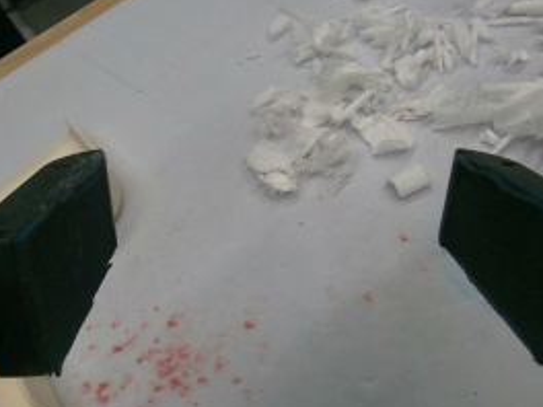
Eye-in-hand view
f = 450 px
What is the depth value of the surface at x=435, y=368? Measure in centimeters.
approx. 14.3 cm
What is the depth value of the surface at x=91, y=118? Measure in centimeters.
approx. 28.8 cm
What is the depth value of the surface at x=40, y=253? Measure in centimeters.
approx. 7.2 cm
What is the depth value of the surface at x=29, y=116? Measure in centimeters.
approx. 31.1 cm
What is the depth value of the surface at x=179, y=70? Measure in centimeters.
approx. 29.8 cm
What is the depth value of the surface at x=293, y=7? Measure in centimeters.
approx. 31.6 cm
